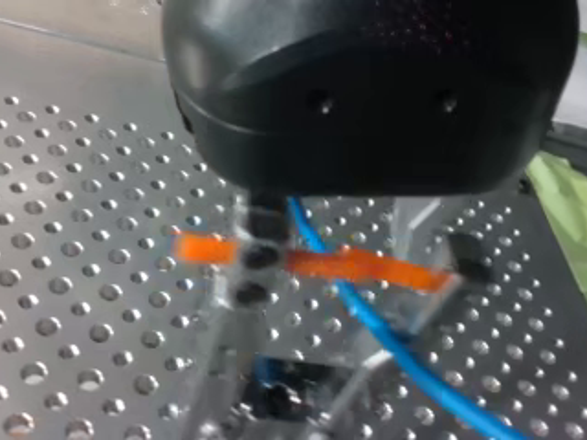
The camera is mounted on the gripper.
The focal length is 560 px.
Estimate the camera's range to the spot at pixel (x=145, y=66). Answer in millimeters. Format: JSON
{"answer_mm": 353}
Estimate the camera's range to the spot at pixel (x=233, y=330). Answer in millimeters. Format: JSON
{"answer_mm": 72}
Estimate the camera's range to the spot at pixel (x=327, y=307). Answer in millimeters. Format: JSON
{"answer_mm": 267}
Estimate the camera's range to the spot at pixel (x=22, y=374). Answer in millimeters. Format: JSON
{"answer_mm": 208}
Estimate the camera's range to the spot at pixel (x=44, y=226). Answer in millimeters. Format: JSON
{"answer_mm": 253}
